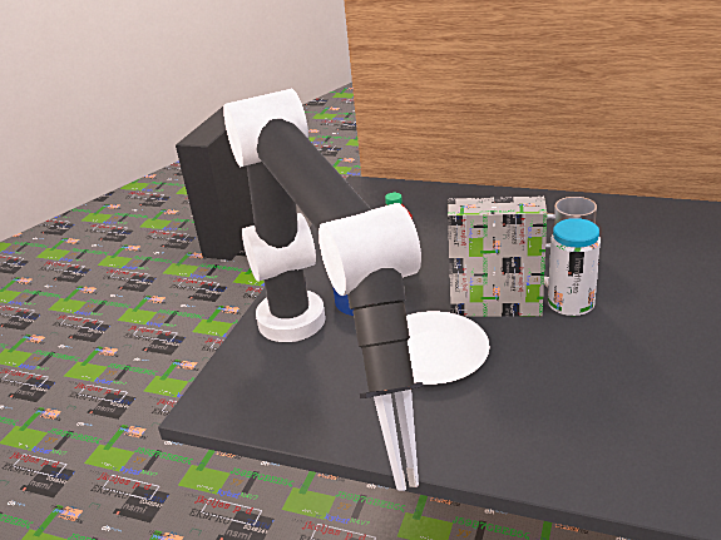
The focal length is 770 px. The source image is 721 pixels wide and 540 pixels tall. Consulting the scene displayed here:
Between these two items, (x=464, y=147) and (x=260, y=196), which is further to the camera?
(x=464, y=147)

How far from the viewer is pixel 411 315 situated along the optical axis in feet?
4.378

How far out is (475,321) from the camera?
1.330 metres

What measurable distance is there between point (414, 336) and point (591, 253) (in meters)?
0.318

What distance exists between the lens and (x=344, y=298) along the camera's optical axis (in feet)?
4.473

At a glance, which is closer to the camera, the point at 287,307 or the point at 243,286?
the point at 287,307

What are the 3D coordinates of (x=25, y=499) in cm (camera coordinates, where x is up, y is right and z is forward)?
(-61.0, -89.0, 202.6)

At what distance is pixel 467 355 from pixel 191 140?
1784 millimetres

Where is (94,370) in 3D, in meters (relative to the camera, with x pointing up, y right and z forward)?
(-0.323, -0.856, 2.460)

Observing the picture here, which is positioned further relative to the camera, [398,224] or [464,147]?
[464,147]

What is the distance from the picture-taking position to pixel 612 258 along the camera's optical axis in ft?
4.763

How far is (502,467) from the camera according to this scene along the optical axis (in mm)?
1052

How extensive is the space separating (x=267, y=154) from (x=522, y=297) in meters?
0.517

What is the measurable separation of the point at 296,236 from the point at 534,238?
384 mm

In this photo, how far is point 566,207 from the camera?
1450 mm

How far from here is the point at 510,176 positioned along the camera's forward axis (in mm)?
1836

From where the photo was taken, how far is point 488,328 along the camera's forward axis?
4.295 feet
